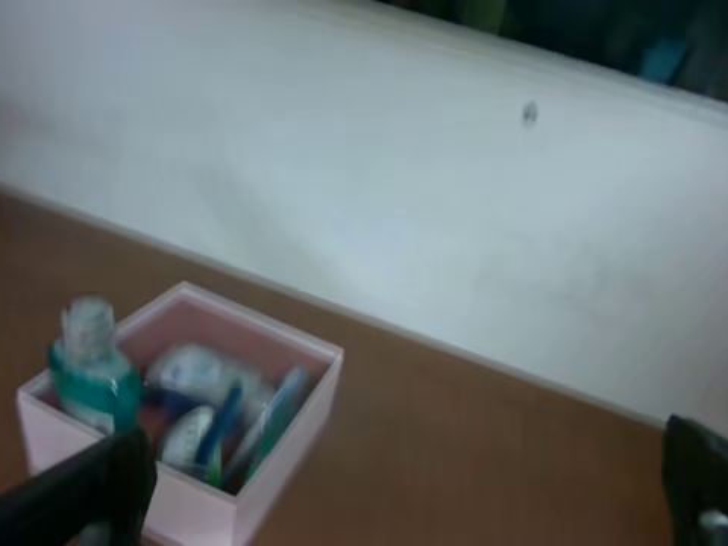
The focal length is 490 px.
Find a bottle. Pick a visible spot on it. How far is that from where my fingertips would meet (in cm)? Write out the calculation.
Where the fingertips would meet: at (389, 452), depth: about 9.5 cm
Bottle: at (93, 372), depth: about 34.5 cm
Forward = object depth - fingertip depth = 34.5 - 9.5 = 25.0 cm
Right of the fingertips: about -21.0 cm
Down from the fingertips: about 3.7 cm
Total distance = sqrt(forward^2 + right^2 + down^2) = sqrt(25.0^2 + (-21.0)^2 + 3.7^2) = 32.9 cm
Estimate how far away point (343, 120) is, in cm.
60.0
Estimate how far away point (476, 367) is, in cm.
68.6
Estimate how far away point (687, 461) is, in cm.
8.3
